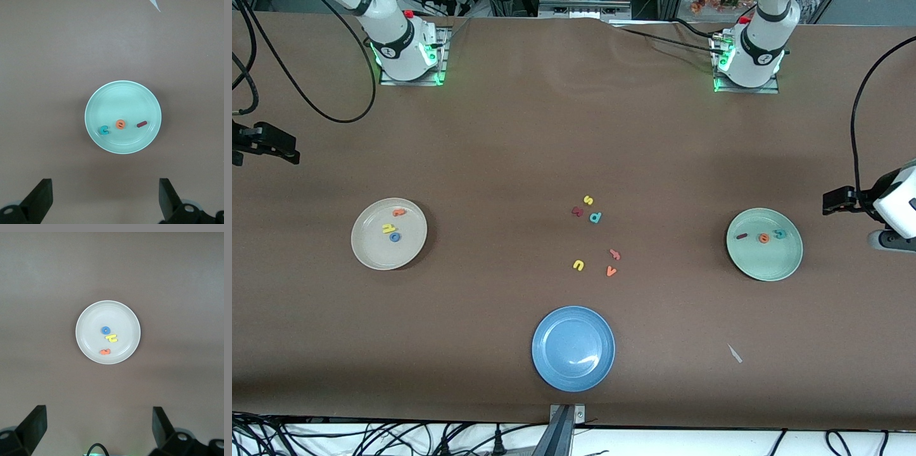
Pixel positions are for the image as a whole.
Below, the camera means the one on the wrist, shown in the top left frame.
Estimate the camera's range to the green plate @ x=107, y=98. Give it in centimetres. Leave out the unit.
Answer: 47.5
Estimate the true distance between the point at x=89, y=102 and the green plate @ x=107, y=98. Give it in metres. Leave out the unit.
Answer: 0.049
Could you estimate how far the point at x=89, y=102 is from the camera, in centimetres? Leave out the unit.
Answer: 45.6
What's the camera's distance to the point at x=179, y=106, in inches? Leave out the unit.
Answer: 18.8
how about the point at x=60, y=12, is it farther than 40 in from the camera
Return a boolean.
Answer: False
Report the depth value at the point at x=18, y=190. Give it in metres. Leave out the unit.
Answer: 0.556
